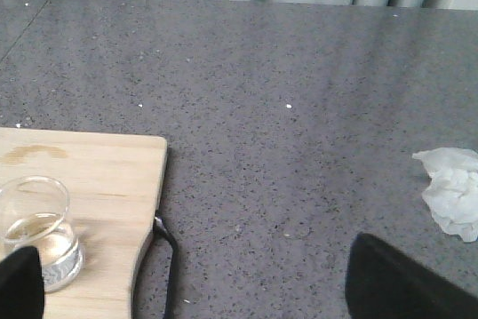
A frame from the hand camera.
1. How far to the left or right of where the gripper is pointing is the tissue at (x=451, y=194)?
200 millimetres to the right
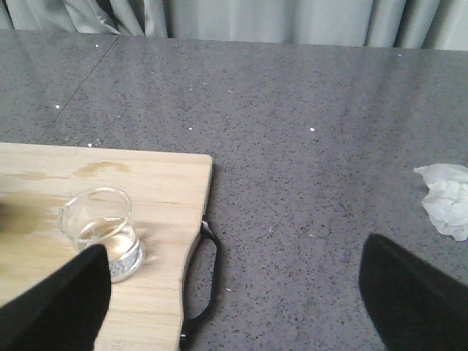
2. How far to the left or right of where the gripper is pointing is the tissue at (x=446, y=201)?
201 millimetres to the right
